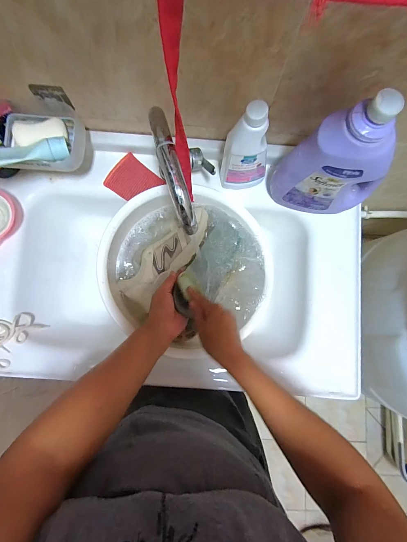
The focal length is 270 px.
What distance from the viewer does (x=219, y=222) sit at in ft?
1.953

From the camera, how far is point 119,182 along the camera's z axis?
22.50 inches

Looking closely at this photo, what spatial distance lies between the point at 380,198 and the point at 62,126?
81.1 cm

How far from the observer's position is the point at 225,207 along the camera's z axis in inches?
23.44

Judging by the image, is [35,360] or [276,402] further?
[35,360]

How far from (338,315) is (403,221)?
21.50 inches

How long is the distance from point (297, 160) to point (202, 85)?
0.629 feet

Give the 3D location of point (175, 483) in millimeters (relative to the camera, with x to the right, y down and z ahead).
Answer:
(-31, 233, 296)

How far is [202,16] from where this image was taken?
323 mm

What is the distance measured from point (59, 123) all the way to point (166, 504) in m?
0.580

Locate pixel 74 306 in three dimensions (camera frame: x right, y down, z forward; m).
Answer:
(-0.312, 0.086, 0.653)

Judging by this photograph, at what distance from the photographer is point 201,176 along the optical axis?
0.578 meters

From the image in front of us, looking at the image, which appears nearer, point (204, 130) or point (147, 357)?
point (147, 357)

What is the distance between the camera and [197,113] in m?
0.484

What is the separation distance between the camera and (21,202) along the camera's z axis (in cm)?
56.7

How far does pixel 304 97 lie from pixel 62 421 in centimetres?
56.4

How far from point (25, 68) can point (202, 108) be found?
0.276 metres

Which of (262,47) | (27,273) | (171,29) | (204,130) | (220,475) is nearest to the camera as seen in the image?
(171,29)

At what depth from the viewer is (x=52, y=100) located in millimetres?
470

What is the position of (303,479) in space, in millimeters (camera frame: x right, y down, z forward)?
(128, 268, 347)

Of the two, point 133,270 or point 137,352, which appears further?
point 133,270

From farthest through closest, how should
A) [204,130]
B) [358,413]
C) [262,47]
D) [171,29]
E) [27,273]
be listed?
[358,413] > [27,273] > [204,130] > [262,47] > [171,29]

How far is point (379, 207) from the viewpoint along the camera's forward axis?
2.861 ft
